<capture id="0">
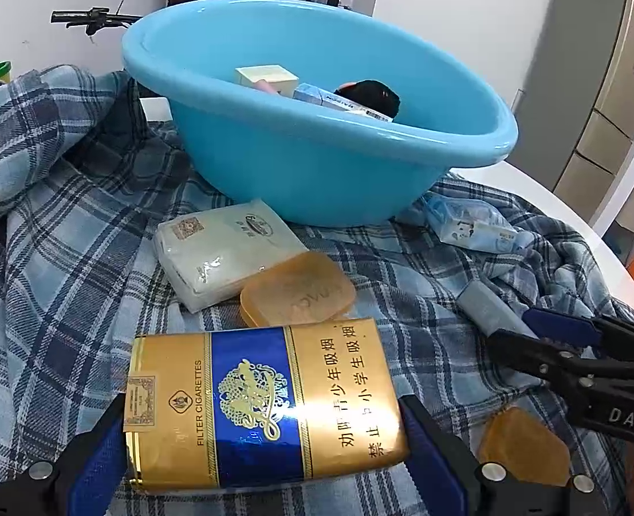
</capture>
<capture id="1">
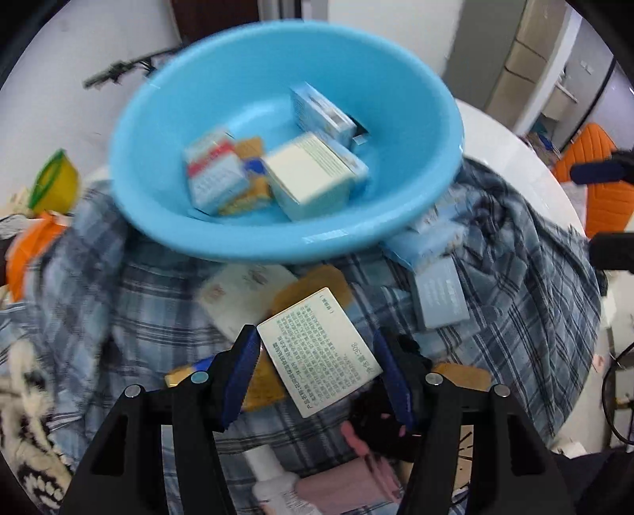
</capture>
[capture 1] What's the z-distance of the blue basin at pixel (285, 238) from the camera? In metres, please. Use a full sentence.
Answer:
Seen from the camera, the blue basin at pixel (285, 238) lies at a depth of 0.114 metres.
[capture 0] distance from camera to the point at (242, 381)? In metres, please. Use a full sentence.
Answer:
Relative to the camera, the point at (242, 381) sits at a depth of 0.099 metres.
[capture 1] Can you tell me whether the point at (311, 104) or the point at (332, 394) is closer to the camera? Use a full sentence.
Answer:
When the point at (311, 104) and the point at (332, 394) are compared by distance to the camera, the closer is the point at (332, 394).
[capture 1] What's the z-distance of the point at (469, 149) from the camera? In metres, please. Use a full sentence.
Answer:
The point at (469, 149) lies at roughly 0.306 metres from the camera.
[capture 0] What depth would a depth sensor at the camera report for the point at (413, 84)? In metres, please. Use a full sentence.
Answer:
The depth at the point at (413, 84) is 0.330 metres.
